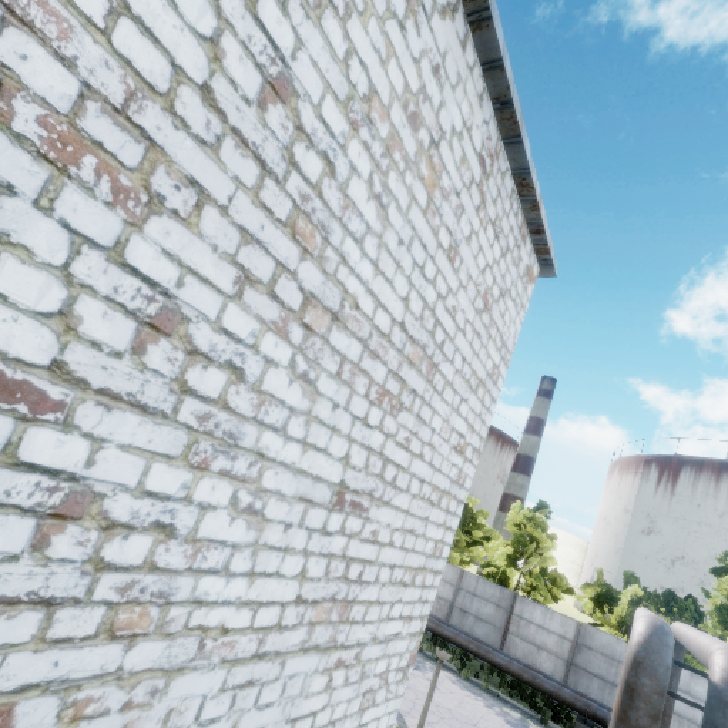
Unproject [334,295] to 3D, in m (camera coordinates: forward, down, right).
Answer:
(4.41, -0.64, -0.29)

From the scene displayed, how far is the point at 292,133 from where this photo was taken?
12.2 ft

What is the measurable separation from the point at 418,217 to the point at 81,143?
3667 mm

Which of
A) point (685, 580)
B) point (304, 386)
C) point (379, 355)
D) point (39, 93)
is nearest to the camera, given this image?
point (39, 93)

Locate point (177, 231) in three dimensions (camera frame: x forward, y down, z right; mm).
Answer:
(3021, -858, -1230)

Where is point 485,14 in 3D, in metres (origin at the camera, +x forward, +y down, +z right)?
(5.53, -3.99, 1.38)

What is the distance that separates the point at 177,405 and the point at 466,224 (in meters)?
4.84

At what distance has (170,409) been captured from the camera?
124 inches

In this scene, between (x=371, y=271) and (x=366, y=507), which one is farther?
(x=366, y=507)

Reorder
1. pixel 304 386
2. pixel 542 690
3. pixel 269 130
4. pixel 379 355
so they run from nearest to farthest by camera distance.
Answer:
1. pixel 269 130
2. pixel 304 386
3. pixel 379 355
4. pixel 542 690

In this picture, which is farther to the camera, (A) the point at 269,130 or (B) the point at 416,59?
(B) the point at 416,59

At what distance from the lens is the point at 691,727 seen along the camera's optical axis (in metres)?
17.6

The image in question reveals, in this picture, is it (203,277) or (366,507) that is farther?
(366,507)

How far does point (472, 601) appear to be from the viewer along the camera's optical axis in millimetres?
23087

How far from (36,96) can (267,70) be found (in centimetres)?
165

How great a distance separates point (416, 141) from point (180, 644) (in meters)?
5.37

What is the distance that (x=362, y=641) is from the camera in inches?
234

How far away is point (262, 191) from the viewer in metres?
3.55

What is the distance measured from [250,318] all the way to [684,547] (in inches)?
3509

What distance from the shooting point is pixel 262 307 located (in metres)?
3.70

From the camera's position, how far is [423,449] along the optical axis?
653cm

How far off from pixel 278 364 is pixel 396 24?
347cm

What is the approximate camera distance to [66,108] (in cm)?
243
